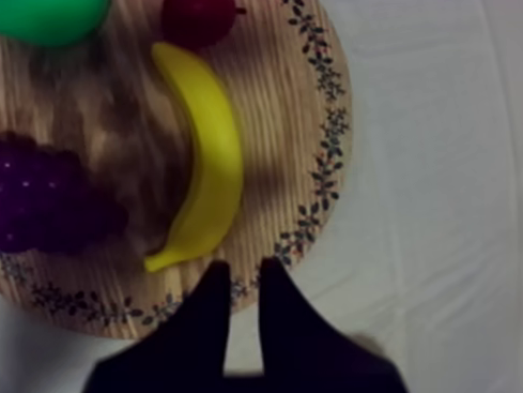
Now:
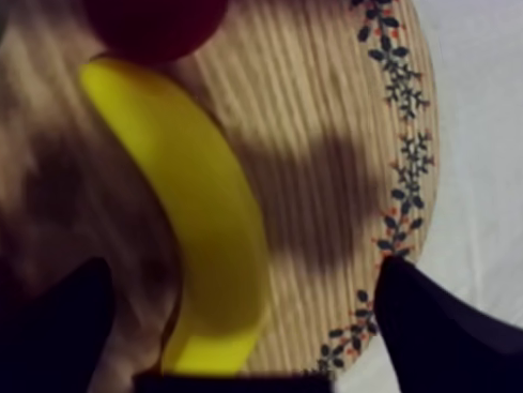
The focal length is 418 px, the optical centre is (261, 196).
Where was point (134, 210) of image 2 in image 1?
[166, 133]
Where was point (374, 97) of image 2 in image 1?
[310, 85]
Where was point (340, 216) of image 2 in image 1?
[288, 154]
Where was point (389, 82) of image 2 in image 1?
[320, 77]
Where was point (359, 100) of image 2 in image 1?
[301, 85]
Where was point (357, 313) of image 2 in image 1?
[299, 223]
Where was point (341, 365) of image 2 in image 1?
[289, 264]
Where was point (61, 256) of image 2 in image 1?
[115, 156]
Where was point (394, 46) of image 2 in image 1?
[323, 57]
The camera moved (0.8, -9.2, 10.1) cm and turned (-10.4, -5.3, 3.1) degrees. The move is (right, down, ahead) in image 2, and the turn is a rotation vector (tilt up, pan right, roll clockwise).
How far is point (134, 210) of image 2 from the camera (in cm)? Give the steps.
In image 1: (166, 133)
Lens distortion: small
Without the rotation = (166, 133) rotated by (10.4, 5.3, -3.1) degrees = (197, 59)
Parallax in y = 59 − 210 = -151 px
Pixels from centre = 59 − 196 = -137 px
Depth = (focal length × move down − pixels from centre × move ahead) ÷ parallax = (418 × (-9.2) − (-137) × 10.1) ÷ (-151) = (-3845.6 − (-1383.7)) ÷ (-151) = -2461.9 ÷ (-151) = 16.3 cm
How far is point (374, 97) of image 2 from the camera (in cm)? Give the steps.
In image 1: (310, 85)
Lens distortion: too large to triangulate
Estimated depth ≈ 16.5 cm
